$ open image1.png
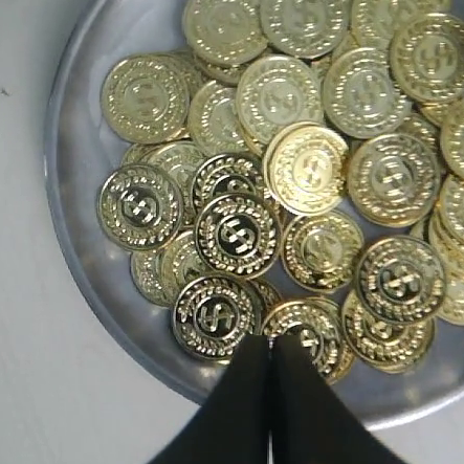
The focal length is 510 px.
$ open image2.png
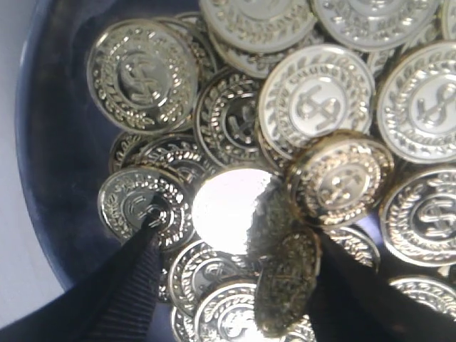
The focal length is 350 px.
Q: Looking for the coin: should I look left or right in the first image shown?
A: left
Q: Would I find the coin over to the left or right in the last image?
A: left
